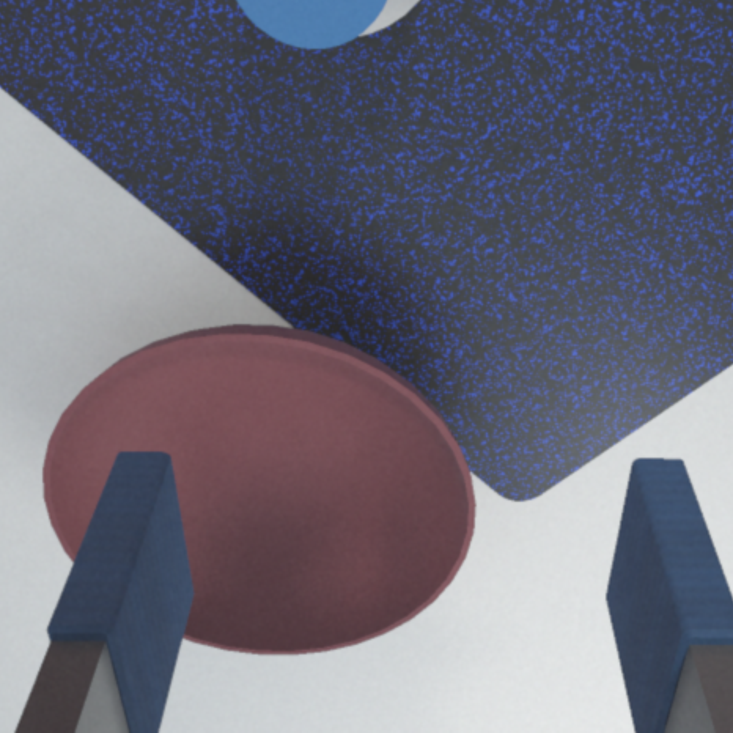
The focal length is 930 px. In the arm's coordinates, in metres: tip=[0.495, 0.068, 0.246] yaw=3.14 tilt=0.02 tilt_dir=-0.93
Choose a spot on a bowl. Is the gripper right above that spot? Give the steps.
Bowl: pixel (279, 483)
Spot straight below the gripper: (418, 6)
Gap right in the image ≈ -0.060 m
Gap up in the image ≈ -0.210 m
Image right, in the arm's axes = (cos(yaw), sin(yaw)) = (cos(3.14), sin(3.14)) = (-1.000, 0.002)
Image up, in the arm's axes = (-sin(yaw), cos(yaw)) = (-0.002, -1.000)
Move = gap right * image right + gap up * image up = -0.060 * (-1.000, 0.002) + (-0.210) * (-0.002, -1.000) = (0.060, 0.210) m
Goal = tip + move = (0.495, 0.068) + (0.060, 0.210) = (0.555, 0.278) m
Distance to move = sqrt(0.060^2 + 0.210^2) = 0.218 m
Lined up (within 0.02 m)? 0.218 >= 0.02, so no
